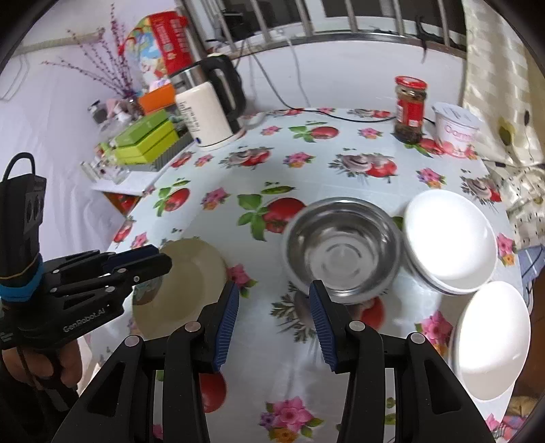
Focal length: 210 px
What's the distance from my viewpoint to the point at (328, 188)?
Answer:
31.0 centimeters
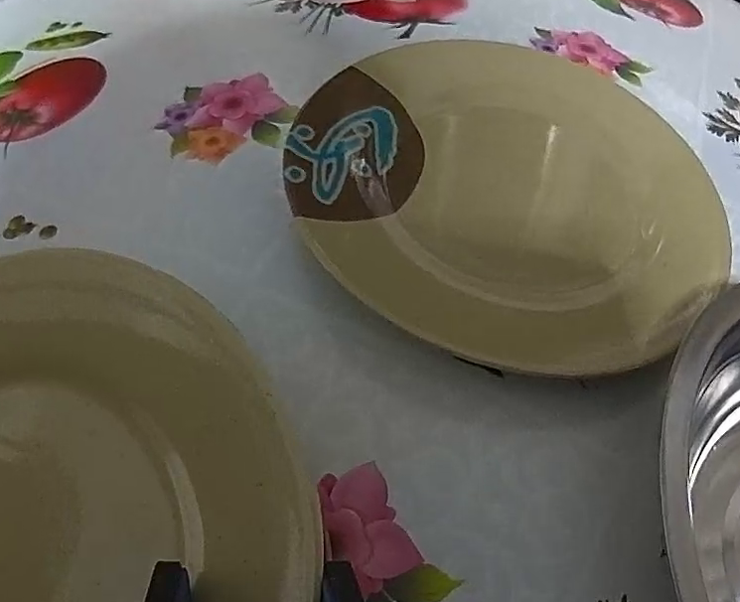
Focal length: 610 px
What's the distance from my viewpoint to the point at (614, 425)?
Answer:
16.1 centimeters
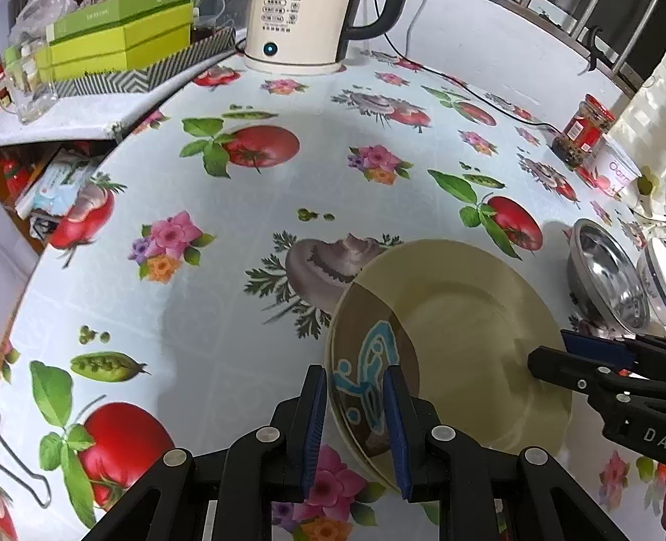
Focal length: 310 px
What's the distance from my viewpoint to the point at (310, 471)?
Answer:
7.2 centimeters
